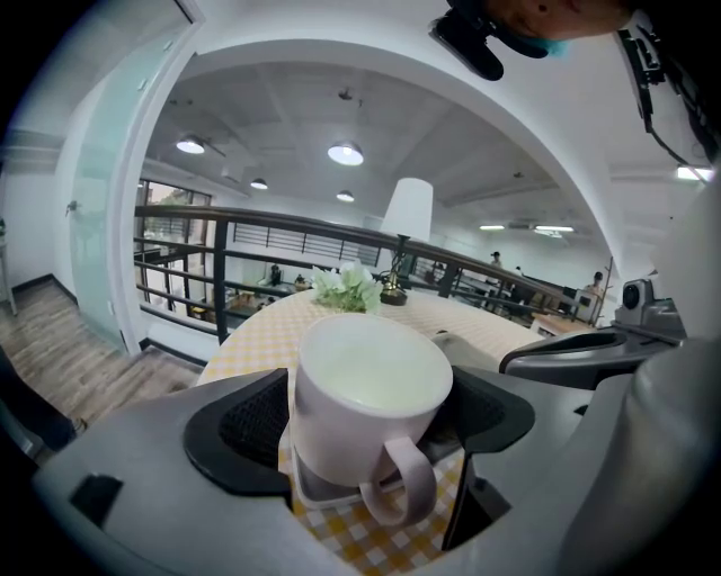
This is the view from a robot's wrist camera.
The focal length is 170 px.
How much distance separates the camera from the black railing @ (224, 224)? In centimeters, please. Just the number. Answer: 71
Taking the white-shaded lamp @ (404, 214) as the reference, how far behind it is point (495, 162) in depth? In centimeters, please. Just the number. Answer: 203
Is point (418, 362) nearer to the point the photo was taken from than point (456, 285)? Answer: Yes.
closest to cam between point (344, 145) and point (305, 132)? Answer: point (344, 145)
